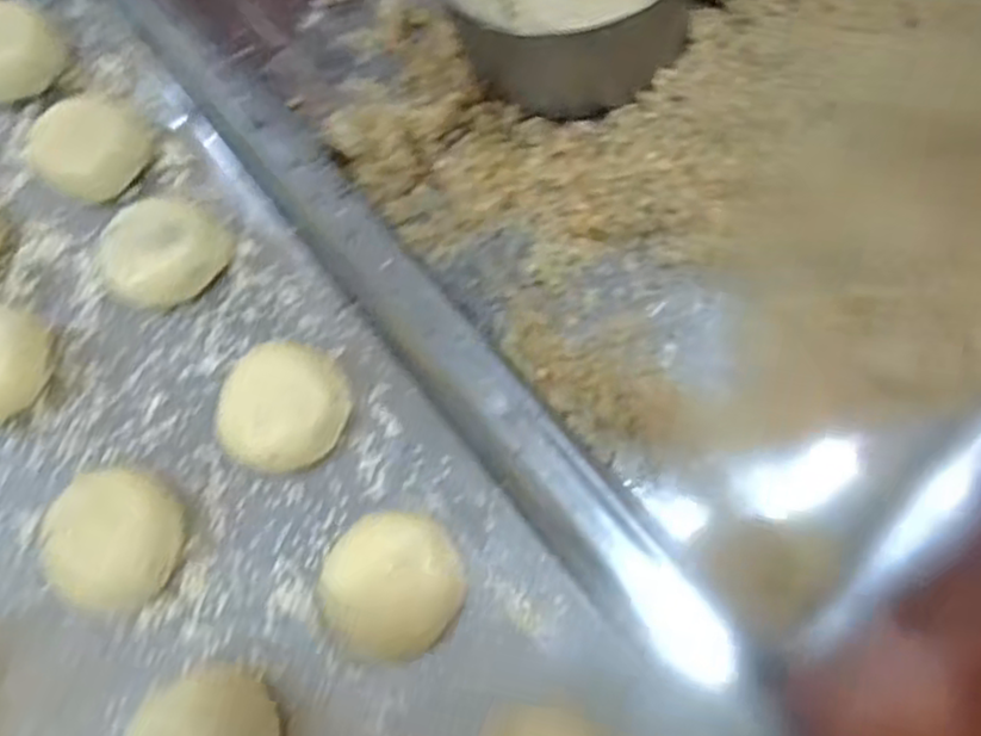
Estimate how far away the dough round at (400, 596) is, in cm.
32.5
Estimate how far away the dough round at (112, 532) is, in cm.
33.1
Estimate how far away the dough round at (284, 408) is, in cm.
35.5
